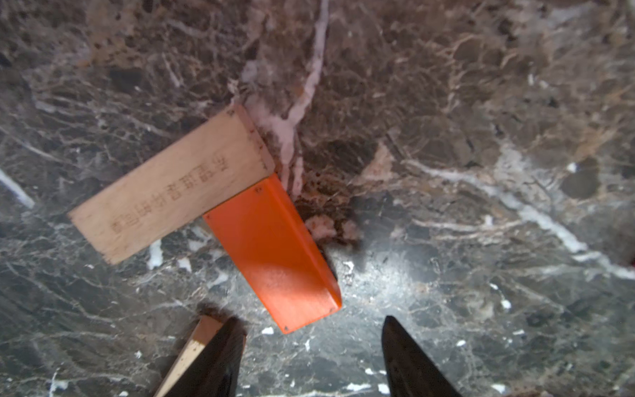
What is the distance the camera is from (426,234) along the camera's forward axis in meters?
0.11

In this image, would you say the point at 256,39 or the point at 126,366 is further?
the point at 126,366

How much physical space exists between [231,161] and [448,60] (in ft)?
0.28

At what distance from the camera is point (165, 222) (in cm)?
8.9

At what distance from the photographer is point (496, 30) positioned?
0.09 metres

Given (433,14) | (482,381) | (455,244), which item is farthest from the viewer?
(482,381)

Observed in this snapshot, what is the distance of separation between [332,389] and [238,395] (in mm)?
53

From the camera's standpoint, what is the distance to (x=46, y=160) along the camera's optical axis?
0.09m

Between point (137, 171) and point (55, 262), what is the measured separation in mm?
74

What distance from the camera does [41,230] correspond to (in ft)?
0.34

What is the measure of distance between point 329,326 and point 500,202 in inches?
3.75

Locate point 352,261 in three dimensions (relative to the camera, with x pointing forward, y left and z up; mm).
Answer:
(112, -16, -27)

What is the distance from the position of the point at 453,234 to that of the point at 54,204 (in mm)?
175

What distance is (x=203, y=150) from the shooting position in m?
0.08

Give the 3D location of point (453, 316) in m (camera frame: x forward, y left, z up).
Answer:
(0.123, -0.068, -0.055)

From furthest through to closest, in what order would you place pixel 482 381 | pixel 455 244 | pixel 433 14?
pixel 482 381 > pixel 455 244 > pixel 433 14

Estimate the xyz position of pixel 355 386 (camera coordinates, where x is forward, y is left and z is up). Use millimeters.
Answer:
(137, -21, -98)

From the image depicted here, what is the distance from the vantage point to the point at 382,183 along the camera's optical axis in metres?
0.10

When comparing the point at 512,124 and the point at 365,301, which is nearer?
the point at 512,124

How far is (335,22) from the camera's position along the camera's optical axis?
0.08 m

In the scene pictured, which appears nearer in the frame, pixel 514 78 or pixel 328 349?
pixel 514 78

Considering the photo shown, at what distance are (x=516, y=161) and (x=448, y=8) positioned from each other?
0.202 ft

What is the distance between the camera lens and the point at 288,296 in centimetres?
10.0
